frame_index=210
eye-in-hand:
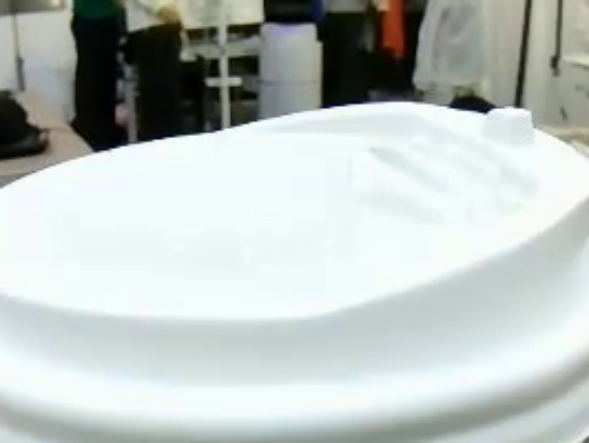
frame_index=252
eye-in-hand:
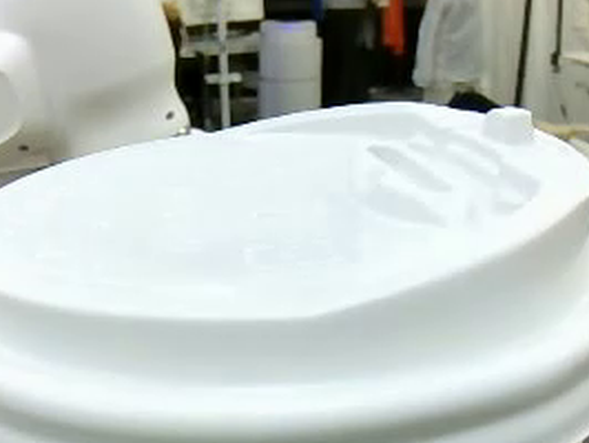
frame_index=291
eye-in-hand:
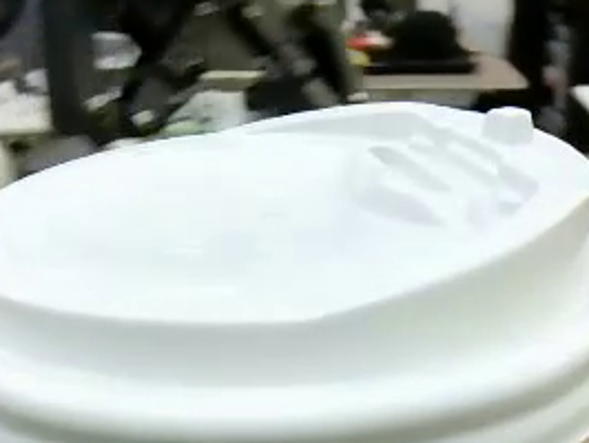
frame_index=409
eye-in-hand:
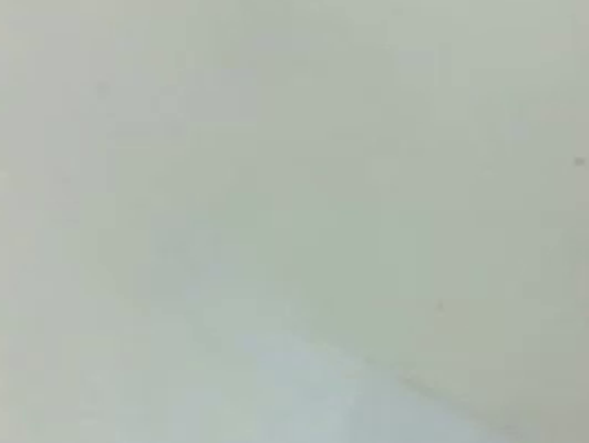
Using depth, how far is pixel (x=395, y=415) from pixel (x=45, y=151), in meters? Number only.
0.2
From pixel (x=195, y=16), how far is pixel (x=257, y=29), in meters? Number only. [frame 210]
0.6
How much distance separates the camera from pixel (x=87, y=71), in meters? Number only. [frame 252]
0.4
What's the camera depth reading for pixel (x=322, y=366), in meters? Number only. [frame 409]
0.3
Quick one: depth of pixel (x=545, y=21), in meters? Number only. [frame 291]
4.3
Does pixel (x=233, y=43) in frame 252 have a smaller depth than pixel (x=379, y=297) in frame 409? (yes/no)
no
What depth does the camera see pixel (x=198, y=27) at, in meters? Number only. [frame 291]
0.3
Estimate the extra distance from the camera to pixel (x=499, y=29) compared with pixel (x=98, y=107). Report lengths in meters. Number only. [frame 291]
5.6
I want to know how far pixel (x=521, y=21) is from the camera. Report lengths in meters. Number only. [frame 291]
4.4
